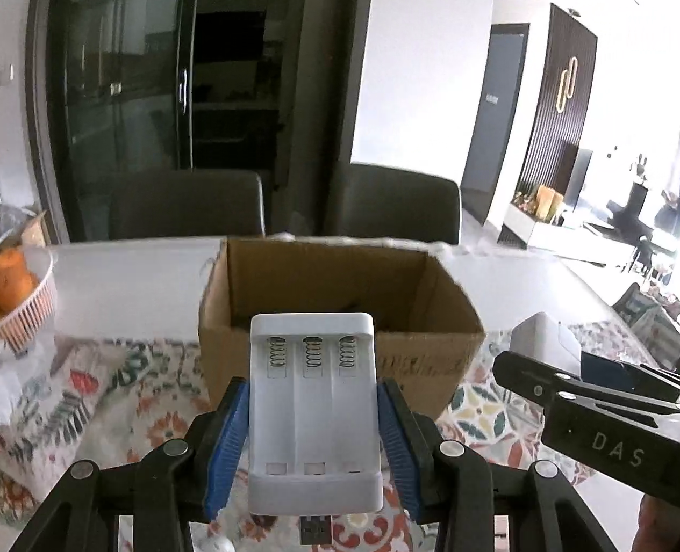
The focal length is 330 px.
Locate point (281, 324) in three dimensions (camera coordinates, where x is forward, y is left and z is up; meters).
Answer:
(0.118, 0.021, -0.017)

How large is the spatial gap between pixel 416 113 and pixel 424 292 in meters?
1.26

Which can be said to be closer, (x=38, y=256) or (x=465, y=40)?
(x=38, y=256)

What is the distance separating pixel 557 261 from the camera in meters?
0.82

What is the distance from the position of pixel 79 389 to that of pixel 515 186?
10.053ft

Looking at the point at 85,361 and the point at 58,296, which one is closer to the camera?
the point at 85,361

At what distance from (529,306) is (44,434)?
78.2cm

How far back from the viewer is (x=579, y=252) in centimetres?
252.5

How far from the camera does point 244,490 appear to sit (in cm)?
25.2

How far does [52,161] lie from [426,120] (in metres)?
1.84

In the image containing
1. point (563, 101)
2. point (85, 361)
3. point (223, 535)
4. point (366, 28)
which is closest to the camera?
point (223, 535)

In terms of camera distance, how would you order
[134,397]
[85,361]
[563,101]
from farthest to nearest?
[563,101] > [134,397] > [85,361]

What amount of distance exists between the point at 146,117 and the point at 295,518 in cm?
159.2

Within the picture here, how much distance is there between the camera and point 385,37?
3.685ft

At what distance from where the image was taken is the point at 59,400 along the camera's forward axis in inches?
8.82

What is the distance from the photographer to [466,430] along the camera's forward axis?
34.2cm

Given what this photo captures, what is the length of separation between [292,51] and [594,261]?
3223 millimetres

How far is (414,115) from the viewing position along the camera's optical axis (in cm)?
135.4

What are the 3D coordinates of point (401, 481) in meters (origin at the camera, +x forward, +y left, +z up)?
(0.078, -0.018, -0.056)

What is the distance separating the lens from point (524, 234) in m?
2.42

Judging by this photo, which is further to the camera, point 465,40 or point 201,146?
point 201,146

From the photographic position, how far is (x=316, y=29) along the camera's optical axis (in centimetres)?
123.6

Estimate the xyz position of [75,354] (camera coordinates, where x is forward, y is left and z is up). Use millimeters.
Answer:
(270, 289, -81)
